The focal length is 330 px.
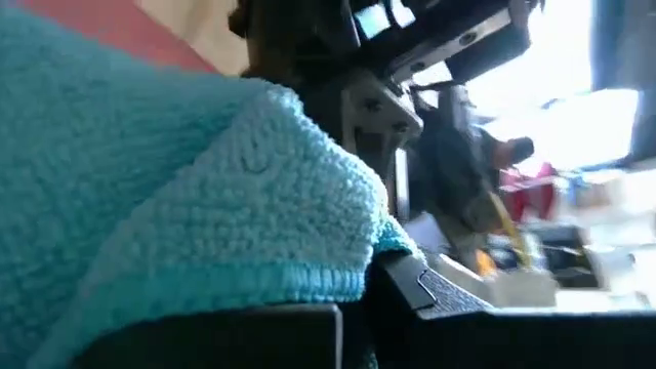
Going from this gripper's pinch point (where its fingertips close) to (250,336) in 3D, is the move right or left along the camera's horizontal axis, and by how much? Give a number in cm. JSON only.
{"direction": "left", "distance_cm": 1.9}

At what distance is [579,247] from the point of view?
2.918 meters

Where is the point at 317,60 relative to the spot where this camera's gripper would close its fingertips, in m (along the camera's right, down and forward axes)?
(-0.015, -0.069, 0.024)

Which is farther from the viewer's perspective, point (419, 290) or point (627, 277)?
point (627, 277)

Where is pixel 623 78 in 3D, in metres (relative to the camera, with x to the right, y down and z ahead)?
(2.743, -1.004, 3.055)

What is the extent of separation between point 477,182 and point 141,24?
1198 mm

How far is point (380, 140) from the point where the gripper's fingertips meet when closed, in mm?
51

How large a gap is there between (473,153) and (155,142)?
4.261 ft

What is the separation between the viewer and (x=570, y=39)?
3194mm

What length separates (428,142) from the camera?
4.116 ft

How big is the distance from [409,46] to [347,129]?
3.9 centimetres

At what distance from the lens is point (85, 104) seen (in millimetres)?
72

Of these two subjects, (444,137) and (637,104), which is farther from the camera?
(637,104)

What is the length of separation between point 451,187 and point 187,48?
1115 mm

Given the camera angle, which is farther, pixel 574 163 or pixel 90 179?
pixel 574 163

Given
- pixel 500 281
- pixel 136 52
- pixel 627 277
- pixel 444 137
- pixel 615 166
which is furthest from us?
pixel 615 166

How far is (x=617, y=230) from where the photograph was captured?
10.209ft

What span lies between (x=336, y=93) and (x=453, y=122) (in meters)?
1.252

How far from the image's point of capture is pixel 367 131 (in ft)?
0.449

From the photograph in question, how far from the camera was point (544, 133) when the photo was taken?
3.598 metres

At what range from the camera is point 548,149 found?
361.7cm

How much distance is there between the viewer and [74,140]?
69 mm

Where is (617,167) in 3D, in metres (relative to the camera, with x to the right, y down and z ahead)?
(2.915, -0.190, 3.313)

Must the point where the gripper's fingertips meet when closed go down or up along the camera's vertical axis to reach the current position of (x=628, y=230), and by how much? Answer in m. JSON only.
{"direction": "down", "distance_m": 0.390}

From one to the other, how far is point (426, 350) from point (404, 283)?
0.018 m

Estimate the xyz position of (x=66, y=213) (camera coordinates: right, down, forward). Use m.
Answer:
(-0.053, 0.006, 0.067)

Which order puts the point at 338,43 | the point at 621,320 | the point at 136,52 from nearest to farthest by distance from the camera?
the point at 621,320 → the point at 338,43 → the point at 136,52
